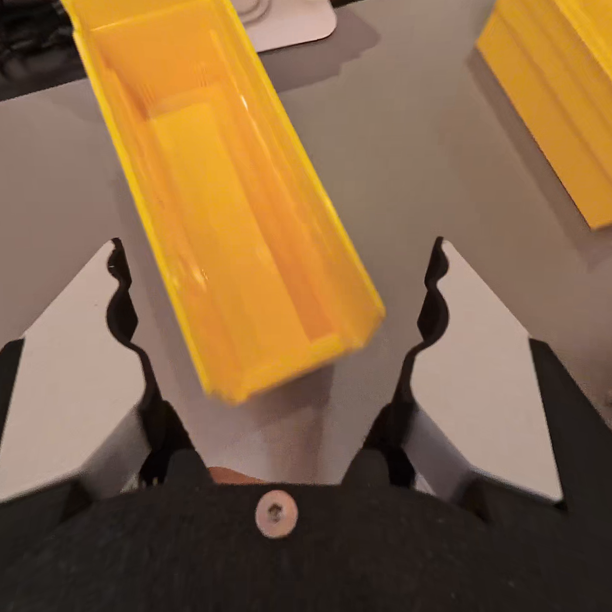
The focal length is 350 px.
<question>The point at (401, 168) and the point at (262, 135): which is further from the camera?</question>
<answer>point at (401, 168)</answer>
<question>The point at (83, 297) and the point at (588, 226): which is further from the camera?</question>
<answer>point at (588, 226)</answer>
<question>The point at (12, 381) and the point at (76, 5): which is further from the camera?</question>
<answer>point at (76, 5)</answer>
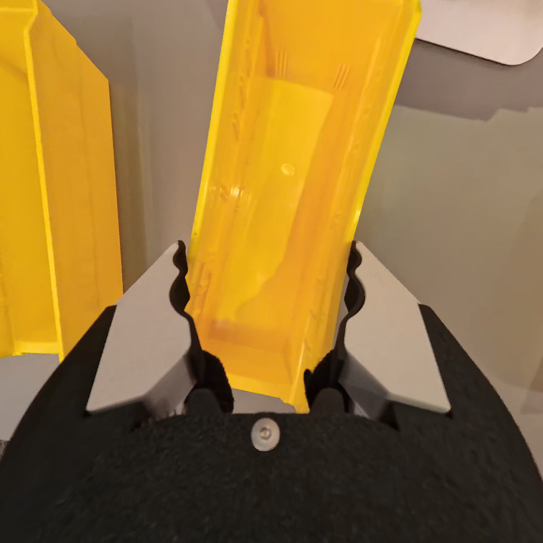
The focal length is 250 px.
<question>The narrow yellow bin at pixel (294, 178) and the grey table at pixel (452, 225): which is further from the camera?</question>
<answer>grey table</answer>
<question>The point at (456, 203) and the point at (316, 89): which is further from the camera?</question>
<answer>point at (456, 203)</answer>
